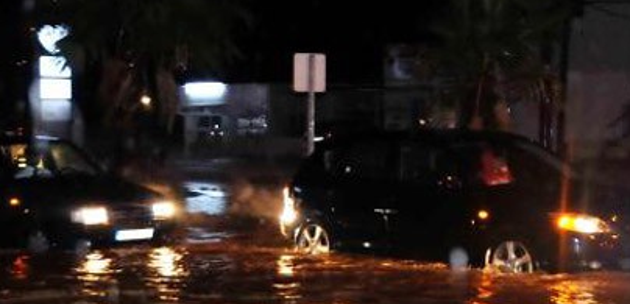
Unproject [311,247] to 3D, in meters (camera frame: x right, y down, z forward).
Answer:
(-0.04, 1.03, 14.58)

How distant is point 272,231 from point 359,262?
416cm

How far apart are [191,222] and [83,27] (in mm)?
4944

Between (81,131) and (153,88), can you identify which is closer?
(153,88)

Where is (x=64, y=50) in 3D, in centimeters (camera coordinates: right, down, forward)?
(-430, -174, 2307)

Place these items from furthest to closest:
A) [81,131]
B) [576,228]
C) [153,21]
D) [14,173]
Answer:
[81,131]
[153,21]
[14,173]
[576,228]

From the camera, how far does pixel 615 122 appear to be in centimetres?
3141

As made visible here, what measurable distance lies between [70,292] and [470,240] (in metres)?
3.83

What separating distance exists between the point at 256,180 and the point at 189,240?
11.1 m

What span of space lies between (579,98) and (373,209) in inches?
736

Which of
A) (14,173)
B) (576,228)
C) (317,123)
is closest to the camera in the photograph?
(576,228)

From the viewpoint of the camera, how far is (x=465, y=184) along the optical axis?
13.1 metres

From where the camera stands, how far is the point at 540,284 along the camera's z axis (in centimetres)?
1208

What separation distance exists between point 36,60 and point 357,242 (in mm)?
14429

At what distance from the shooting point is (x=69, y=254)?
14.6m

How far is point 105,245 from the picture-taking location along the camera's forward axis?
14.7 meters

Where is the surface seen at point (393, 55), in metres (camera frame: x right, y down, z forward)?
(2.24, -2.75, 38.43)

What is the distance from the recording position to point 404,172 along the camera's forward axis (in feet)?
44.9

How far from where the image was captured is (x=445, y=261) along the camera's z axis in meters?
13.3

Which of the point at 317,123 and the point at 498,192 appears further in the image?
the point at 317,123

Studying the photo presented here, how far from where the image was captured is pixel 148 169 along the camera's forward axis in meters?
24.3

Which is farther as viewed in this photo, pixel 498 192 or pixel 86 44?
pixel 86 44

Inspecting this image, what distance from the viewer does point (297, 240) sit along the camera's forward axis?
1472 cm
